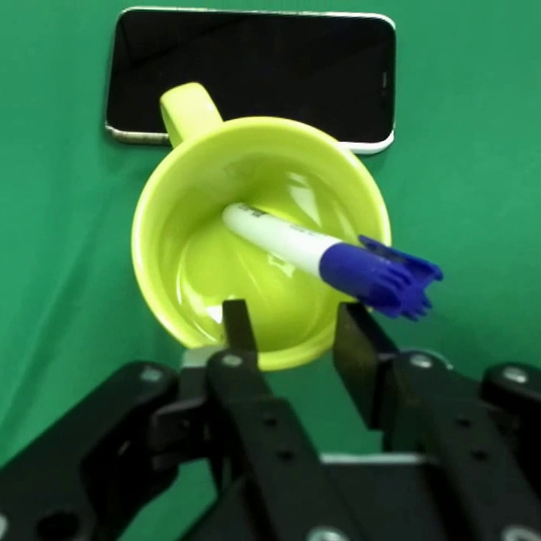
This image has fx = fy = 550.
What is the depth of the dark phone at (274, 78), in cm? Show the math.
Real size ≈ 14.6 cm
Edges: (111, 72), (393, 84)
Size in pixels = √((393 − 111)² + (84 − 72)²) = 282 px
Depth = focal length × real size / size in pixels = 550 × 14.6 / 282 = 28.5 cm
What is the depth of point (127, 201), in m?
0.284
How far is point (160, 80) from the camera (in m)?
0.288
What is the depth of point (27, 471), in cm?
9.1
